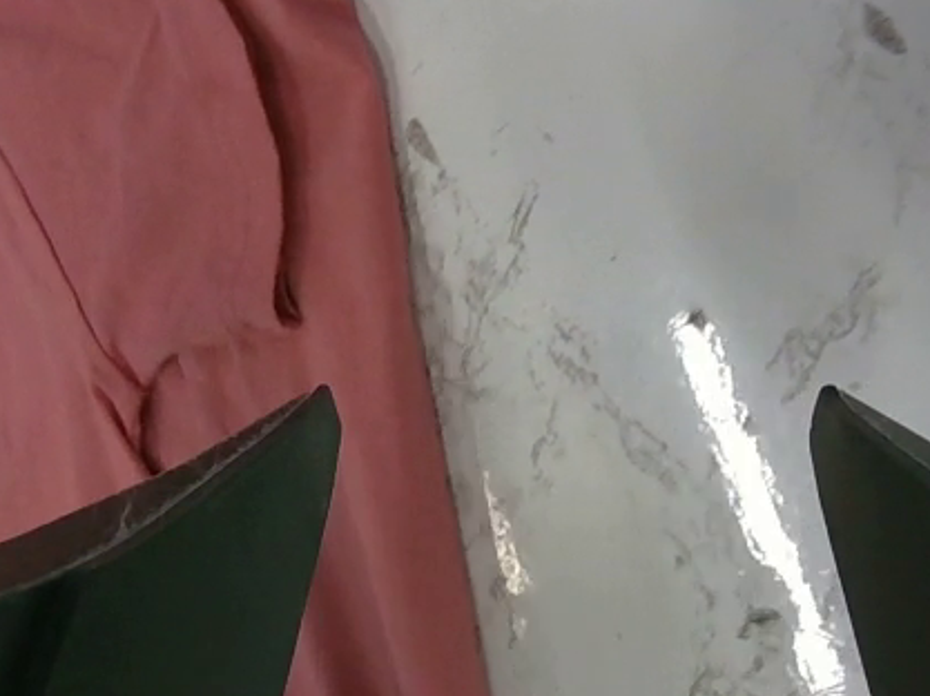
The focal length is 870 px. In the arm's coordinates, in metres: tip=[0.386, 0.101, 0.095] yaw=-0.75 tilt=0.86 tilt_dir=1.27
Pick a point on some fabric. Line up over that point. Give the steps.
Fabric: at (137, 224)
Going straight down, the gripper lands at: (719, 341)
Error right in the picture ~ -0.194 m
Error up in the picture ~ 0.029 m
Picture right, in the arm's axes = (cos(yaw), sin(yaw)) = (cos(-0.75), sin(-0.75)) = (0.732, -0.682)
Picture up, in the arm's axes = (-sin(yaw), cos(yaw)) = (0.682, 0.732)
Move = error right * picture right + error up * picture up = -0.194 * (0.732, -0.682) + 0.029 * (0.682, 0.732) = (-0.122, 0.154) m
Target = tip + move = (0.386, 0.101) + (-0.122, 0.154) = (0.264, 0.255) m
Distance to move = sqrt((-0.122)**2 + 0.154**2) = 0.196 m
Already lined up (within 0.02 m)? 0.196 >= 0.02, so no
